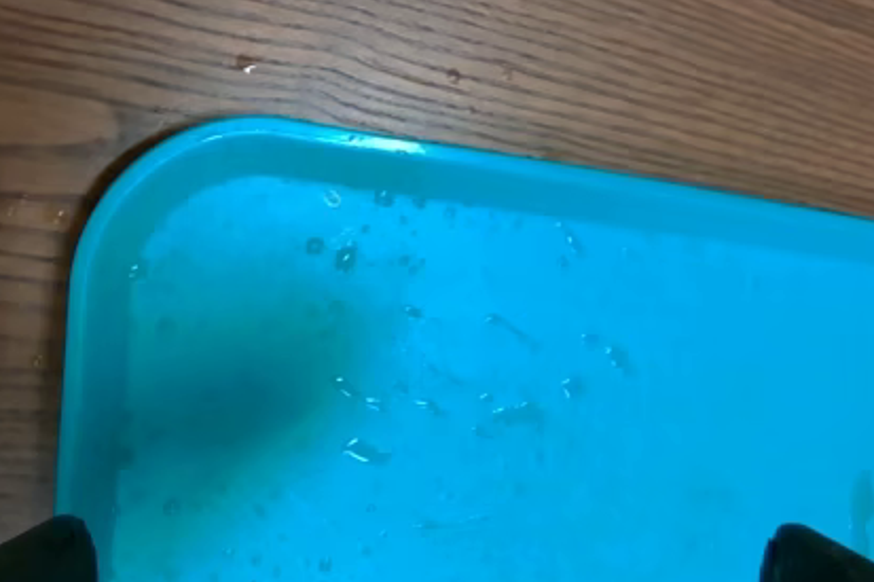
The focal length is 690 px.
Operator: what's the side-to-side gap from the fingers to the light blue plate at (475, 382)
Answer in centimetres. Answer in a sentence.
Robot: The arm's lateral step to align the jaws with the light blue plate is 1.5 centimetres to the right.
Operator: how far forward must the claw go to be level with the light blue plate
Answer in centimetres. Answer in a sentence.
Robot: Ignoring sideways offset, the light blue plate is ahead of the fingertips along the tool axis by 12.5 centimetres.
